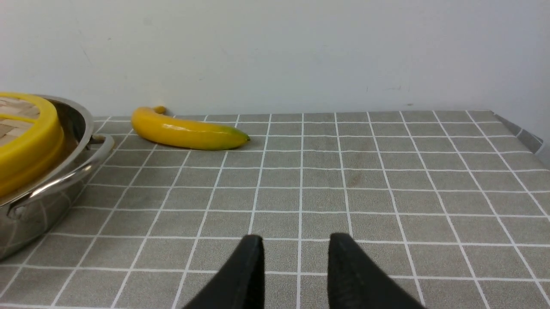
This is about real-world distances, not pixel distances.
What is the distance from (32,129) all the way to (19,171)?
43 millimetres

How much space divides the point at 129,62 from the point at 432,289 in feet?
1.511

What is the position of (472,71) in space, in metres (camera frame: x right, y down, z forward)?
(0.252, -0.121, 0.522)

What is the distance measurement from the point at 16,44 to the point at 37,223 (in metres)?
0.335

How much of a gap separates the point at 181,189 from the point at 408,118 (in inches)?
12.57

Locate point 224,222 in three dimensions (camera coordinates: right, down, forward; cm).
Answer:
(-5.6, 5.8, 36.9)

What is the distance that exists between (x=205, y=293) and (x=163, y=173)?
1.239 ft

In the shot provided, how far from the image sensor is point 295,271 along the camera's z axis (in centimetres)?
31.7

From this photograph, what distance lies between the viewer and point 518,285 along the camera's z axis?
0.988ft

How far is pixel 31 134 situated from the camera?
0.330 metres

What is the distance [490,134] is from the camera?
49.6 centimetres

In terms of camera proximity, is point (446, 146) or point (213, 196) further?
point (446, 146)

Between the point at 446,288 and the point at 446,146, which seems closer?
the point at 446,288

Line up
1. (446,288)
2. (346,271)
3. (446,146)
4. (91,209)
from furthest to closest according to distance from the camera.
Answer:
(446,146)
(91,209)
(446,288)
(346,271)

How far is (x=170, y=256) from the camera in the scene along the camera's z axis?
0.334 m

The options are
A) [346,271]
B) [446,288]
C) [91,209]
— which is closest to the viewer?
[346,271]

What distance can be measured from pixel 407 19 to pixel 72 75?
456 millimetres

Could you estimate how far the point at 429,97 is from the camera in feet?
1.797

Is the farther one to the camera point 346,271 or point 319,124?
point 319,124

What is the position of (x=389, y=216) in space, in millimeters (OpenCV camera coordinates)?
(101, 52, 371)

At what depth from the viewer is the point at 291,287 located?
0.997ft

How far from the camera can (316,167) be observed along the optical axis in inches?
17.47

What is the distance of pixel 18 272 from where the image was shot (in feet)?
1.060
